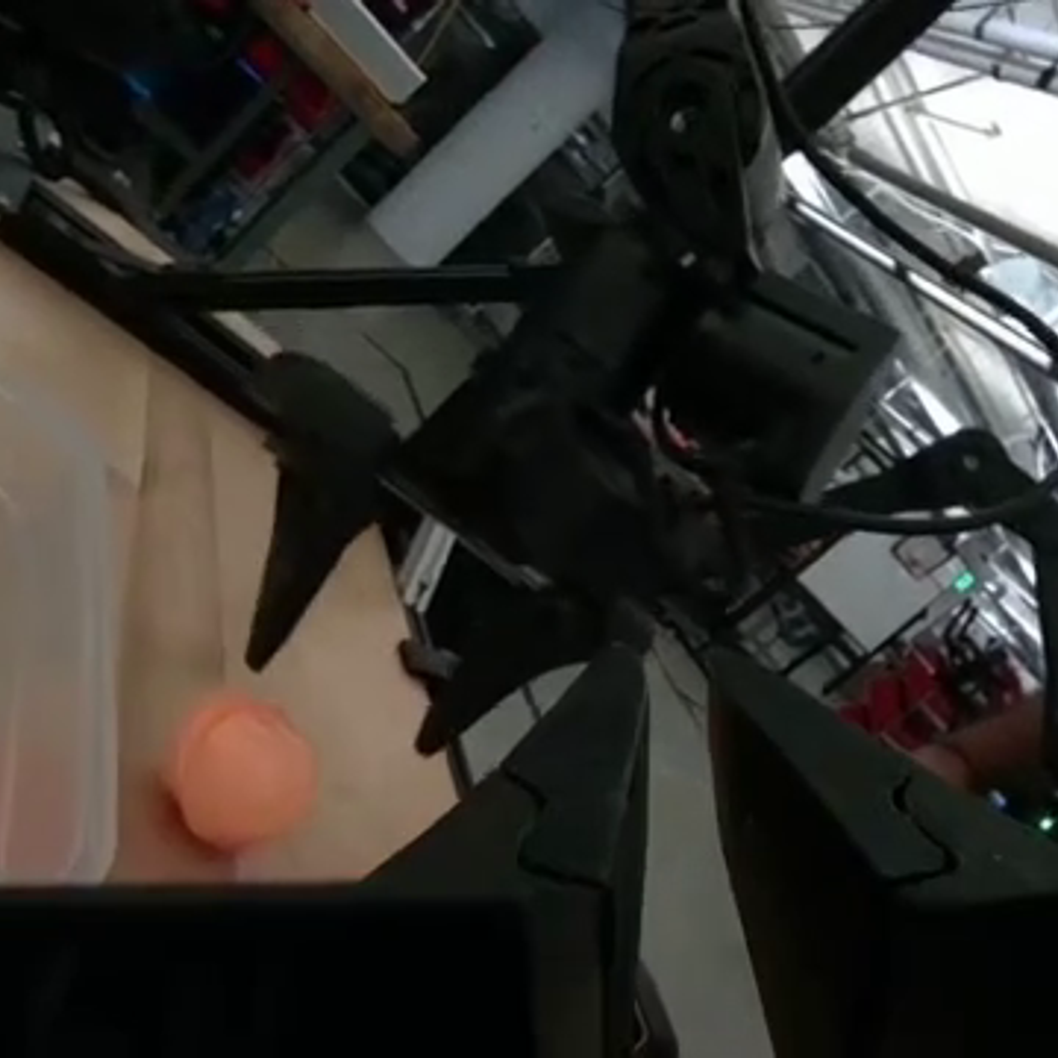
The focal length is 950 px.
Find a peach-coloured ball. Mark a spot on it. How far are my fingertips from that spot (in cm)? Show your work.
Where the fingertips would meet: at (682, 702), depth ~ 11.0 cm
Peach-coloured ball: at (245, 774), depth ~ 34.7 cm
Ahead = object depth - fingertip depth = 34.7 - 11.0 = 23.7 cm
Right of the fingertips ~ -13.8 cm
Down from the fingertips ~ 6.8 cm
Distance = sqrt(ahead**2 + right**2 + down**2) = sqrt(23.7**2 + (-13.8)**2 + 6.8**2) = 28.3 cm
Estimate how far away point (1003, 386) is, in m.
5.14
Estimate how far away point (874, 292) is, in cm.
525.9
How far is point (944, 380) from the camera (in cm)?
526.7
